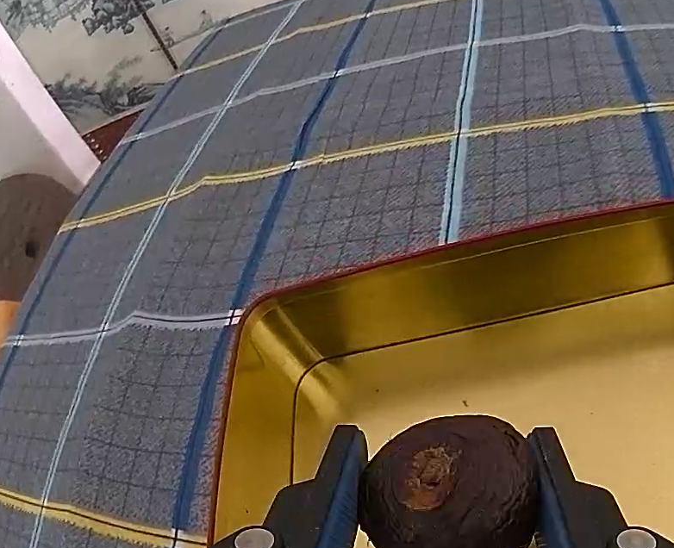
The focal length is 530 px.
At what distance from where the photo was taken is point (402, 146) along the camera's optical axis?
0.291 metres

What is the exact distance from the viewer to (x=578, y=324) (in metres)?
0.179

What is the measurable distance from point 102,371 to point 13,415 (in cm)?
9.0

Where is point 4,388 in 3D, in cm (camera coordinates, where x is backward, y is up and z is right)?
(-31.3, -7.3, -23.8)

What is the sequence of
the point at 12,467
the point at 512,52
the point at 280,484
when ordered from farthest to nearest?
the point at 512,52, the point at 12,467, the point at 280,484

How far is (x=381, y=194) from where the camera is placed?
0.270 meters

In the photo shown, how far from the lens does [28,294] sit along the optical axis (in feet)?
1.229

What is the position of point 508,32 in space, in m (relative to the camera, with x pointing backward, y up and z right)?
(-0.337, 0.176, 0.116)

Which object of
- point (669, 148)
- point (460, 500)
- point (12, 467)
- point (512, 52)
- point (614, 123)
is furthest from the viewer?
point (512, 52)

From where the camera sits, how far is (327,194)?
0.287m

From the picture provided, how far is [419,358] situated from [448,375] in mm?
14

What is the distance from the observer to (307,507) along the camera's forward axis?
8.8 cm

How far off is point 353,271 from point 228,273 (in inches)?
4.87

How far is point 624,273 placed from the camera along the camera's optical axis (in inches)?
6.56

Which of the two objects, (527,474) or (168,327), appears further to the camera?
(168,327)

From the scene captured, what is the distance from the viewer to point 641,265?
0.162 m

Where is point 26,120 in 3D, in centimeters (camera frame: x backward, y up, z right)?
(-143.9, 48.9, -101.6)

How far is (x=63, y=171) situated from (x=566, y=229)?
1.783 m

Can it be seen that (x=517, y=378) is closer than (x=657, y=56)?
Yes

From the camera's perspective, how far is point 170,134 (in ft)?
1.425

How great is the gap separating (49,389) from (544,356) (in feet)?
0.914

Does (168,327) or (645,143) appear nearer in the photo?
(645,143)

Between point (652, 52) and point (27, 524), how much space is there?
1.509ft
